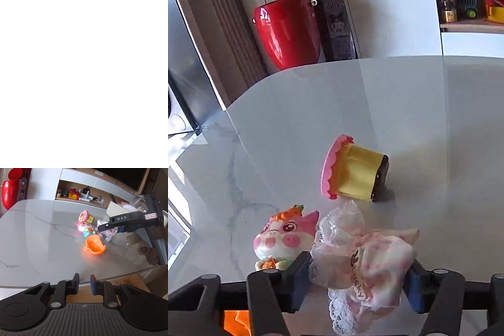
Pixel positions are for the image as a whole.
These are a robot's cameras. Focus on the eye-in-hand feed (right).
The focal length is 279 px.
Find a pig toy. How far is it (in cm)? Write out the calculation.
Pixel: (279, 239)
Endpoints: (257, 258), (319, 213)
Apparent size = √((319 − 257)² + (258 − 213)²) = 77 px
True size ≈ 5.3 cm
Distance = focal length × true size ÷ apparent size = 279 × 5.3 ÷ 77 = 19.2 cm
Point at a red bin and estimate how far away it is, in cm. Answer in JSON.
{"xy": [286, 32], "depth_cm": 101.2}
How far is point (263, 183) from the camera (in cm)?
26.4
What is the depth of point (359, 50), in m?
1.40
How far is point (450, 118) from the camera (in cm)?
27.9
